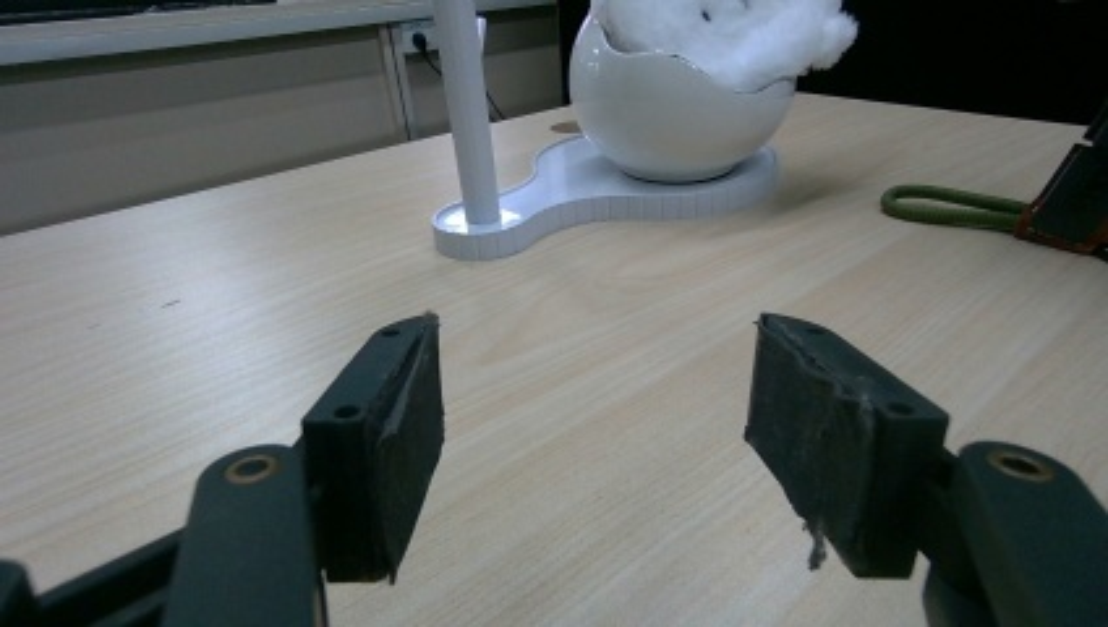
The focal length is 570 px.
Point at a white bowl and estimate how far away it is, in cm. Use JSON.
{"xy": [675, 126], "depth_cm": 30.4}
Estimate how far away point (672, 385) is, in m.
0.204
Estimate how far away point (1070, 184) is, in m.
0.257
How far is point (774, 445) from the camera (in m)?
0.093
